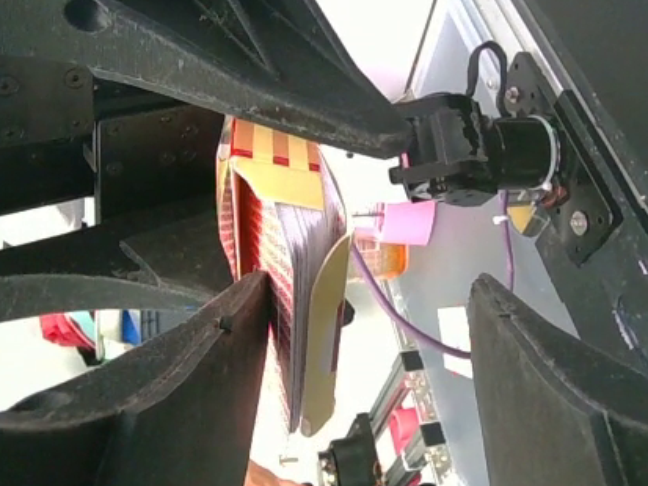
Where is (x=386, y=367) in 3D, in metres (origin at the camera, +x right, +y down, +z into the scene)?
(0.109, 0.213, 1.070)

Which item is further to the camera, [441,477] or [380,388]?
[380,388]

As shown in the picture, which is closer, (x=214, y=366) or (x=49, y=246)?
(x=214, y=366)

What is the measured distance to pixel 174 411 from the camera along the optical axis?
80 millimetres

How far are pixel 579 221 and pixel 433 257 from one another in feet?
1.127

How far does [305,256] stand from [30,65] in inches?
3.94

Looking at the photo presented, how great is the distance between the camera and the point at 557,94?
19.98 inches

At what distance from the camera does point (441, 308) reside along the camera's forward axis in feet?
2.642

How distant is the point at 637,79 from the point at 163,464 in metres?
0.436

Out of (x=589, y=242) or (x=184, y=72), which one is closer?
(x=184, y=72)

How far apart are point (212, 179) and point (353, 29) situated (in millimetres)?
592

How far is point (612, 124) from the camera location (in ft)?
1.452

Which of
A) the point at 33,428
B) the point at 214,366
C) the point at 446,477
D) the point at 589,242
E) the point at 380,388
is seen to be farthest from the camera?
the point at 380,388

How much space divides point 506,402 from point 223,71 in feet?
0.314

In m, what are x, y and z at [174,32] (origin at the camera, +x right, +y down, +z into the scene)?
(-0.038, -0.054, 0.158)

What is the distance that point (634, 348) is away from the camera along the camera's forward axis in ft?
1.456

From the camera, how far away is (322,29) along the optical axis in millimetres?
166

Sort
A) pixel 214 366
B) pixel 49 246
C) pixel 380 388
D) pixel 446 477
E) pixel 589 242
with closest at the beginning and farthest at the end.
1. pixel 214 366
2. pixel 49 246
3. pixel 589 242
4. pixel 446 477
5. pixel 380 388

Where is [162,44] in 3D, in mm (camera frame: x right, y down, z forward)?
(-37, -46, 143)

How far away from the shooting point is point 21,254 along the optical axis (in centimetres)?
19.6

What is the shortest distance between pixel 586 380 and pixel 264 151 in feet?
0.282

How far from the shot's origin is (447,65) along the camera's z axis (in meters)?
0.725

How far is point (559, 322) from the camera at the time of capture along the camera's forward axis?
0.538 metres
